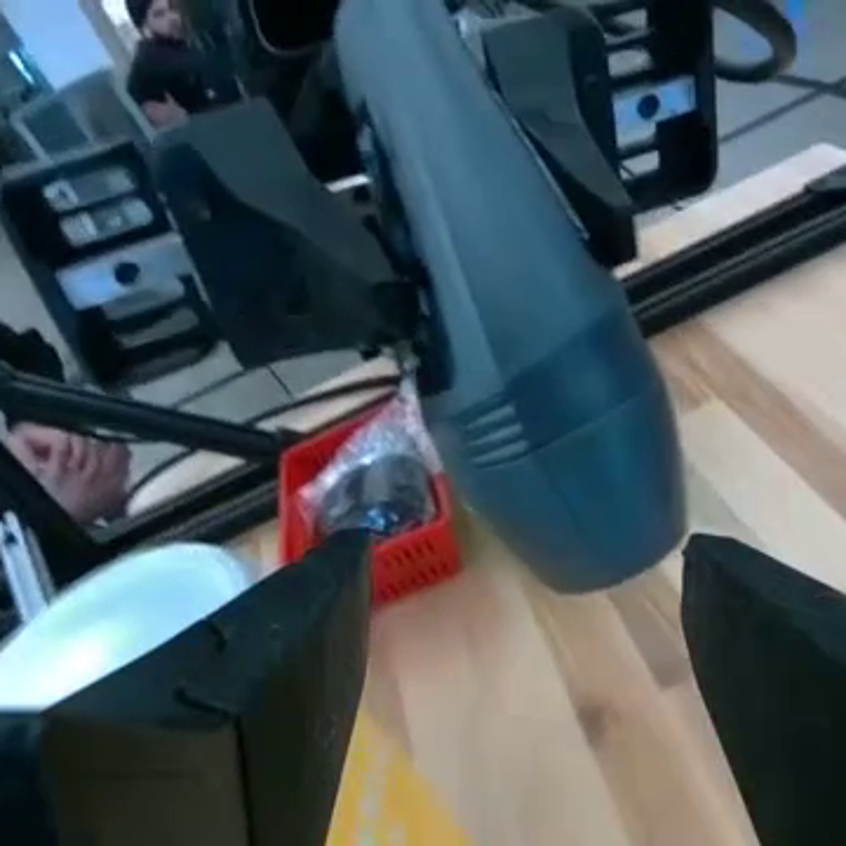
Prompt: If someone behind the camera can't find the yellow label located at (388, 811), should I say check to the right or left of the dark grey oblong bottle located at (544, 400)? Return JSON.
Response: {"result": "left"}

Prompt: After the wrist spins the camera half a turn around its viewing axis, where would the dark grey oblong bottle located at (544, 400) be relative to the yellow label located at (388, 811): right or left? Return JSON.
Response: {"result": "left"}

